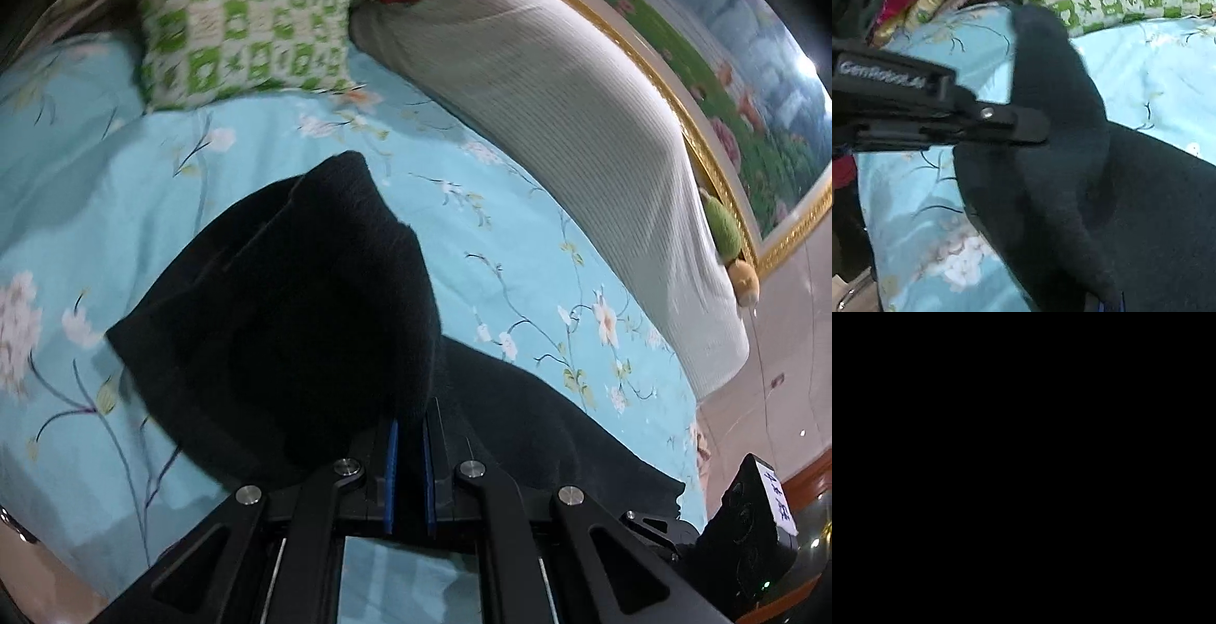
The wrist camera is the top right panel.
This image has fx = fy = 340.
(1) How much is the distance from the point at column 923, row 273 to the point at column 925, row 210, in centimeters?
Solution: 6.2 cm
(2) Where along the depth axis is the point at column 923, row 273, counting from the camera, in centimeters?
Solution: 20.1 cm
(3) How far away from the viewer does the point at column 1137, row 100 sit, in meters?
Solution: 0.296 m
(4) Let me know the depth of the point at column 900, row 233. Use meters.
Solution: 0.240 m
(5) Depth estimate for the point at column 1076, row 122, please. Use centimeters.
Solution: 18.9 cm
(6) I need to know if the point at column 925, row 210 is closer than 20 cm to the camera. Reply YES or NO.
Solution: NO
